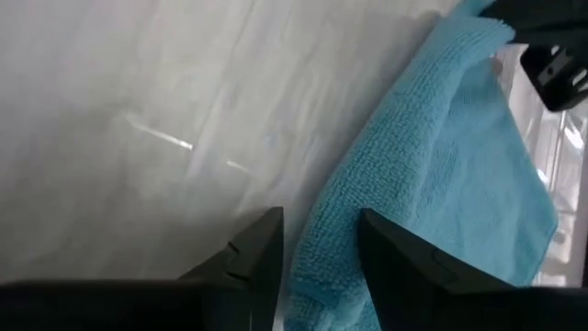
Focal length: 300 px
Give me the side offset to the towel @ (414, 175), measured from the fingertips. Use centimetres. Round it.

right: 4 centimetres

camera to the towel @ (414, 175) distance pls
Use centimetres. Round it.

12 centimetres

